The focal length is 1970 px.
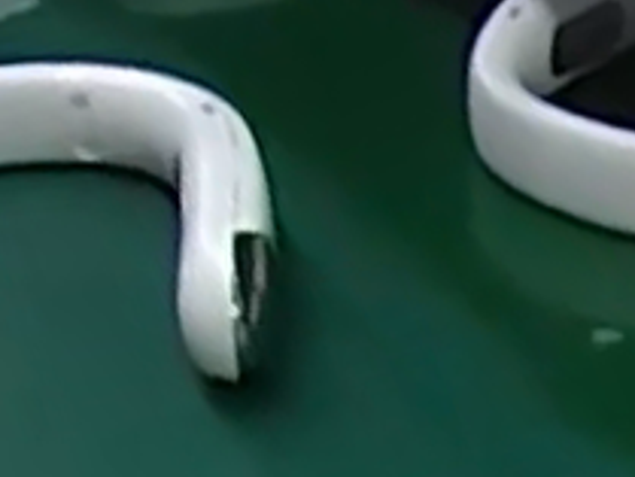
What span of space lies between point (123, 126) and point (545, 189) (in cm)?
17.9

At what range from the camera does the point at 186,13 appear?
1.06 meters

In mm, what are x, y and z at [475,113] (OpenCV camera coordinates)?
(64, -51, 802)

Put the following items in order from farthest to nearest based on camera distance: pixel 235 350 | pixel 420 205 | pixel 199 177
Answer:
pixel 420 205
pixel 199 177
pixel 235 350

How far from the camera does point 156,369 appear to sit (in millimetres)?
665

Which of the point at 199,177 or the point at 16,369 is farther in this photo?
the point at 199,177

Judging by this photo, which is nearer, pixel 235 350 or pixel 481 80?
pixel 235 350

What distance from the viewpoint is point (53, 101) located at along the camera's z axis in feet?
2.57

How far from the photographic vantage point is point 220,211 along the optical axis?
0.72 meters

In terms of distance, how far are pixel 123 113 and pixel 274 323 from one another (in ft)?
0.48

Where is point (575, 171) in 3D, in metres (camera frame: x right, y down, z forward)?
(0.106, -0.028, 0.808)

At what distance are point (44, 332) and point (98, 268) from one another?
3.7 centimetres

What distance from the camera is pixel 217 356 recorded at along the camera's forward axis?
0.66 meters

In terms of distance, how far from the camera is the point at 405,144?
2.777 ft

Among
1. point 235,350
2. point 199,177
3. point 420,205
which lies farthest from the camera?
point 420,205

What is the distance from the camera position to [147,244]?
716 millimetres

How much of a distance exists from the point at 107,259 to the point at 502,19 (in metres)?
0.24

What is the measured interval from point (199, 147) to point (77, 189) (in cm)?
6.8

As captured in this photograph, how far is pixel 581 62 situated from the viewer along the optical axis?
2.909 ft

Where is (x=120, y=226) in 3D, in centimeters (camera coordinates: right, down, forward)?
(-7.2, -0.4, 73.8)

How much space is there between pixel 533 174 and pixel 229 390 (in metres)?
0.21

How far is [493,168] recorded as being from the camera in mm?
825
